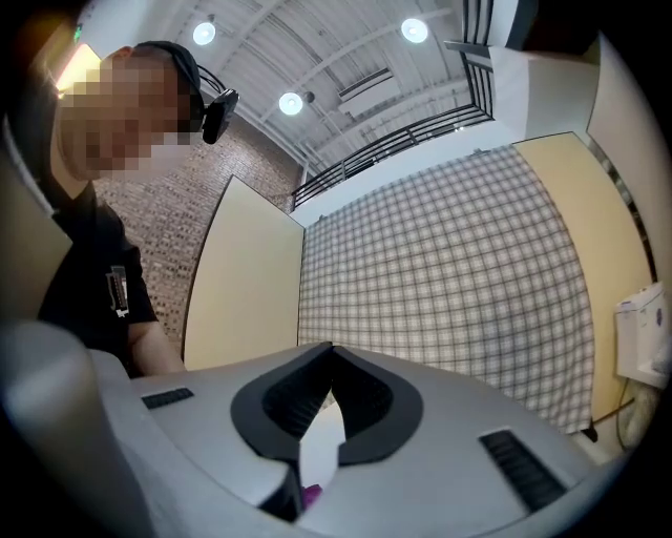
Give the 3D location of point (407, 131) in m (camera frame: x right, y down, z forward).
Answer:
(1.216, -2.274, 2.057)

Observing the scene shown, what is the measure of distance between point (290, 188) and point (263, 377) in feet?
13.175

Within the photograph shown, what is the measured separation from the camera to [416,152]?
176.1 centimetres

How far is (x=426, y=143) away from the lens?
66.92 inches

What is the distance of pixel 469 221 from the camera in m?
0.709

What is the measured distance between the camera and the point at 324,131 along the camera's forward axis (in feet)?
11.125

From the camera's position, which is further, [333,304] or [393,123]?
[393,123]

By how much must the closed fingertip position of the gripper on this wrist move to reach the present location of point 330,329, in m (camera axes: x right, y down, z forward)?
(-0.032, 0.392, 0.974)

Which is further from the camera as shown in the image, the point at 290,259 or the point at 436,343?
the point at 290,259

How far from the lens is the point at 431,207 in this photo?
2.826ft

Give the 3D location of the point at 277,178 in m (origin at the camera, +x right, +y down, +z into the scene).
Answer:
(-1.306, -1.997, 3.186)

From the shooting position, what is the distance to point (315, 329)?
117.0cm

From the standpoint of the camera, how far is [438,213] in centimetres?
82.6

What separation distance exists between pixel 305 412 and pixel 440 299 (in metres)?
0.851

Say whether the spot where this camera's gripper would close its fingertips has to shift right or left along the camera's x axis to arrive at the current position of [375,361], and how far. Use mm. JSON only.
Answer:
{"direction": "right", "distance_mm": 29}

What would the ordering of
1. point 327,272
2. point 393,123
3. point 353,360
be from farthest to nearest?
point 393,123 → point 327,272 → point 353,360

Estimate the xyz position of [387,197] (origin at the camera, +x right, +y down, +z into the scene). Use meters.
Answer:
(0.380, -0.508, 1.070)

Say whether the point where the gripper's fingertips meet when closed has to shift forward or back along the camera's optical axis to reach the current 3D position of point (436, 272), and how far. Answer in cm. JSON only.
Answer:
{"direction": "forward", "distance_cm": 65.7}

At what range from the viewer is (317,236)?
1.445m

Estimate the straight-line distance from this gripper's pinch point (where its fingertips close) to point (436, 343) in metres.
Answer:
0.824

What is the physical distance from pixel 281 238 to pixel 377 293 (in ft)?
2.996

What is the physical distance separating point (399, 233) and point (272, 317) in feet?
3.468

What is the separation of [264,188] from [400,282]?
3.164 meters

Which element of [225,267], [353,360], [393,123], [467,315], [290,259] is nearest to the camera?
[353,360]

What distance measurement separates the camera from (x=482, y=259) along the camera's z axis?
635mm

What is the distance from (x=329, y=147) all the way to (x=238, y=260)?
4.284m

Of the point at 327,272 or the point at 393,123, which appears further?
the point at 393,123
